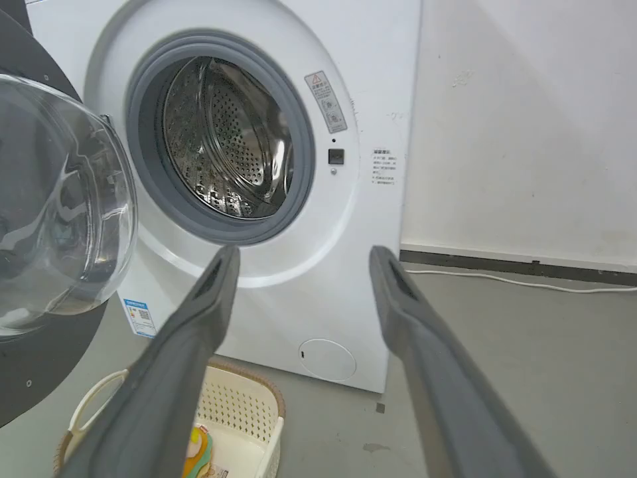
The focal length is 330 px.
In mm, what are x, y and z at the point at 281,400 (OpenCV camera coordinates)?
(-56, 241, 483)

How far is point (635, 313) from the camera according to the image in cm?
84.7

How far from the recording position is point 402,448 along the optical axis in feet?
1.893

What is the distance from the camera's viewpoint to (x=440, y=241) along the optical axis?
102.9 cm

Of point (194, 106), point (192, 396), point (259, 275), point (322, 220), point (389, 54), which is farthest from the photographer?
point (194, 106)

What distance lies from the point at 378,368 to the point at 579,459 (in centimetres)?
35.6

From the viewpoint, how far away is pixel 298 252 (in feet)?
1.804

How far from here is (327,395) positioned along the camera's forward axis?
0.669 metres

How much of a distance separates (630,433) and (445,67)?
32.96 inches

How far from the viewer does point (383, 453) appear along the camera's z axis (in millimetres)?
569

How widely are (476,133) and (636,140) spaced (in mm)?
354

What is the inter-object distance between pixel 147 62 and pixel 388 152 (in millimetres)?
387

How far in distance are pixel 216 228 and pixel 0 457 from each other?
0.595 meters

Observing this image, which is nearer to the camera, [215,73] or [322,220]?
[322,220]

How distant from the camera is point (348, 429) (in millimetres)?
606

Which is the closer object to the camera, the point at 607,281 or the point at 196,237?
the point at 196,237

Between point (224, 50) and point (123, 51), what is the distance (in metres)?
0.185

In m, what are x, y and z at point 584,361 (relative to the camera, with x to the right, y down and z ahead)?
(0.577, 0.266, 0.728)

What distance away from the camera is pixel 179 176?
63.2 centimetres

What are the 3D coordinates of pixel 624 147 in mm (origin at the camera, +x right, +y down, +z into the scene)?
(732, -220, 797)

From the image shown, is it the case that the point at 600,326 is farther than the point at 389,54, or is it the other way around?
the point at 600,326

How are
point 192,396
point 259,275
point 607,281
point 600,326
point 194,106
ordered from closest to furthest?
point 192,396 → point 259,275 → point 194,106 → point 600,326 → point 607,281

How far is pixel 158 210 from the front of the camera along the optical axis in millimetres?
597
